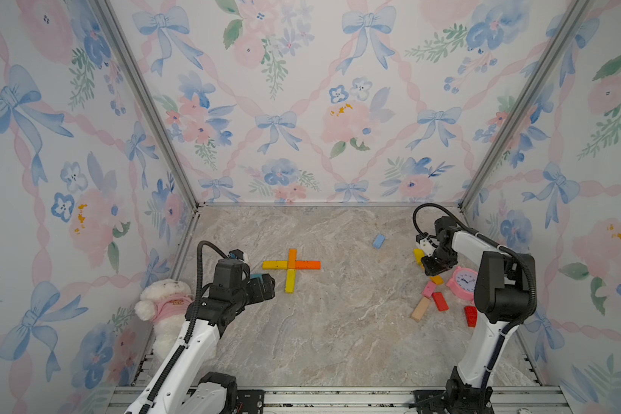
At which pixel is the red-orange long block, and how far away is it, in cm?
(300, 264), 102.6 cm
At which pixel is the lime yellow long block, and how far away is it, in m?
(290, 277), 0.997 m
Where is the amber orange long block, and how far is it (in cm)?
(293, 257), 105.4 cm
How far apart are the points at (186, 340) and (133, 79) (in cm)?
77.6
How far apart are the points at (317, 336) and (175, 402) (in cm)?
49.7
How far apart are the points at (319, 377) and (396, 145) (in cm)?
82.6
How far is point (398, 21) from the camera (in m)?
0.761
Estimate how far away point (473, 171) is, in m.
1.128
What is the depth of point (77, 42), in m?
0.646
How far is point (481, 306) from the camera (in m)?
0.579
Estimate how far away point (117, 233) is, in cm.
77.3
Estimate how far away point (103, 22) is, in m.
0.717
